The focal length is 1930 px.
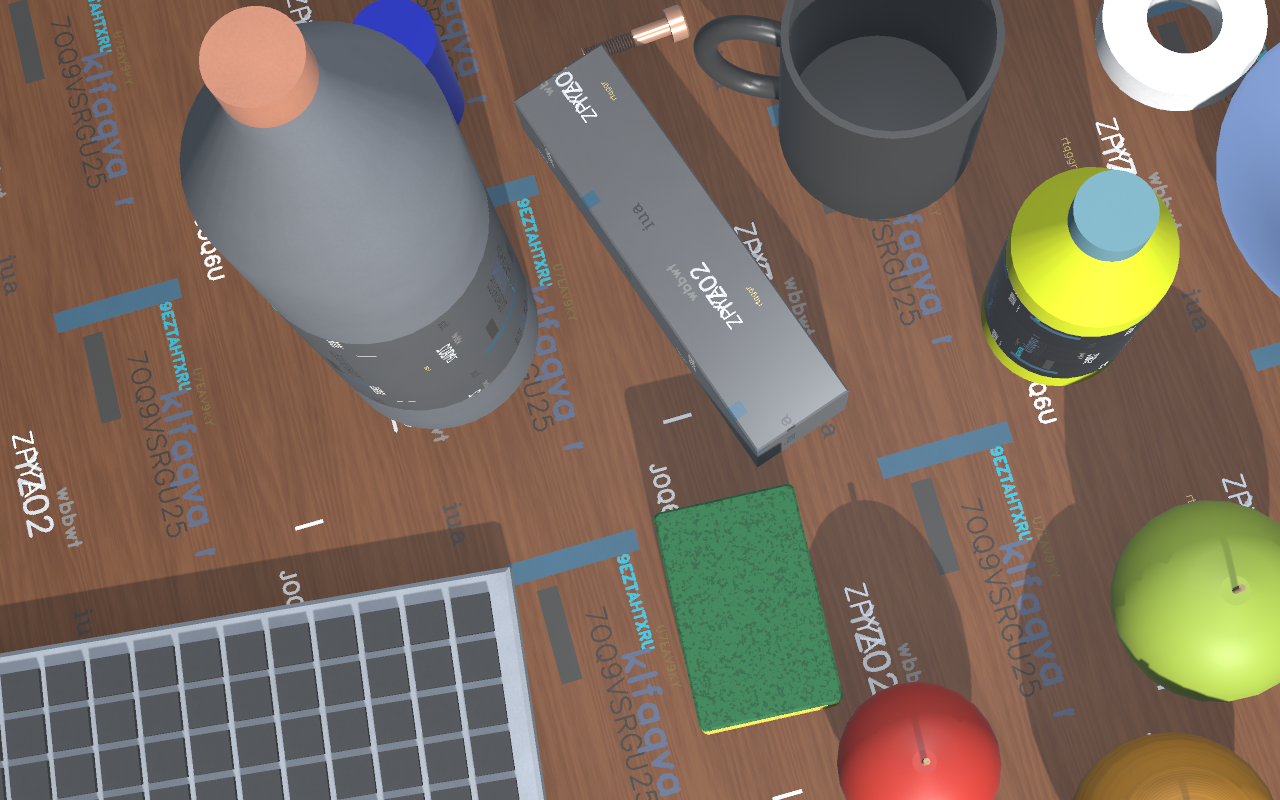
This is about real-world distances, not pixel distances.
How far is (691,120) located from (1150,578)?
281mm

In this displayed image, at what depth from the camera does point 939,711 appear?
0.737 m

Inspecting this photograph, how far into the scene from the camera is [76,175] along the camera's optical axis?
33.89 inches

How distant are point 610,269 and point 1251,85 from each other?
0.283 m

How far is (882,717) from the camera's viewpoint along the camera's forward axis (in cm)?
74.0

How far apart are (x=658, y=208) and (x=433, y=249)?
199mm

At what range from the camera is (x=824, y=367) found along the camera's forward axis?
0.784m

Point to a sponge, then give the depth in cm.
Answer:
(747, 609), 76.7 cm

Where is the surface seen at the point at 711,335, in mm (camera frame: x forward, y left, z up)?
(789, -29, 26)

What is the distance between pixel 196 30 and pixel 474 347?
0.245 meters

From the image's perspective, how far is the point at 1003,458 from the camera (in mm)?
809

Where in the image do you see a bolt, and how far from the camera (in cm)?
(649, 32), 84.6 cm

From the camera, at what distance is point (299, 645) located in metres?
0.794

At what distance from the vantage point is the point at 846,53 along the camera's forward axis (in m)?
0.846

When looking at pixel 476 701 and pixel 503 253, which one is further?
pixel 476 701

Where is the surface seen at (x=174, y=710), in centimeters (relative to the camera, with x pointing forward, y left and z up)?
(79.1, 19.1, -12.8)

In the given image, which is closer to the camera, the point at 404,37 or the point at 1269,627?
the point at 1269,627

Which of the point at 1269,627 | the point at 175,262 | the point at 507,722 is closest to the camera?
the point at 1269,627

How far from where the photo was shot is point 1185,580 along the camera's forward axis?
2.379 feet
